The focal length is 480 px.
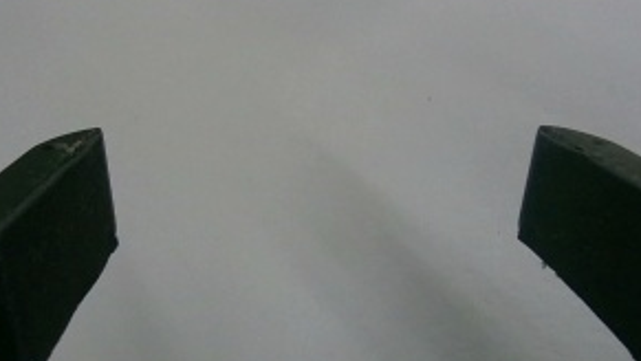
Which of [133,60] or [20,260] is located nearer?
[20,260]

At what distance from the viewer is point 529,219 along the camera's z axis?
0.333 ft

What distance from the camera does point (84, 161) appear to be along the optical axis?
84 millimetres

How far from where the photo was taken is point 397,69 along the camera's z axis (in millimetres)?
198

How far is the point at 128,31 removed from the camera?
253 mm

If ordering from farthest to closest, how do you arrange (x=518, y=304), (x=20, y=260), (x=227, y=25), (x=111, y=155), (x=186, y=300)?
(x=227, y=25)
(x=111, y=155)
(x=186, y=300)
(x=518, y=304)
(x=20, y=260)

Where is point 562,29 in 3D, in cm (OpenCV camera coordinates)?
(9.3, -5.9, 19.0)

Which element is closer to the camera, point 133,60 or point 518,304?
point 518,304

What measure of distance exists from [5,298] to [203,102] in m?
0.160

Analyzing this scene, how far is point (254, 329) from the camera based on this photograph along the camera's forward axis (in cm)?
15.5

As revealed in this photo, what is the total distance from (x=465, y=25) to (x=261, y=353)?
0.151 metres

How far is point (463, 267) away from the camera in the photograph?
5.95 inches

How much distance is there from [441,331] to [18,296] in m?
0.114

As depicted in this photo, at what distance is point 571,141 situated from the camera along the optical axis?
0.090 meters

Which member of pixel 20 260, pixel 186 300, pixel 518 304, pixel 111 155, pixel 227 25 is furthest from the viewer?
pixel 227 25

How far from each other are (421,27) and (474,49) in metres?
0.026

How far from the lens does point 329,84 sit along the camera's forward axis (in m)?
0.201

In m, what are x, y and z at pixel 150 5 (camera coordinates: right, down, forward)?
(-0.096, -0.100, 0.261)

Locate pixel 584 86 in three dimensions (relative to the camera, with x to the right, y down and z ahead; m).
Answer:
(0.093, -0.033, 0.174)

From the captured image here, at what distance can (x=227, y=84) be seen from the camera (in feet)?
0.705

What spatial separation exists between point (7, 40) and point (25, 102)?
0.217ft

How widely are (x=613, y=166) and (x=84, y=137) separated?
0.308 ft

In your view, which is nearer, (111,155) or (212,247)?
(212,247)
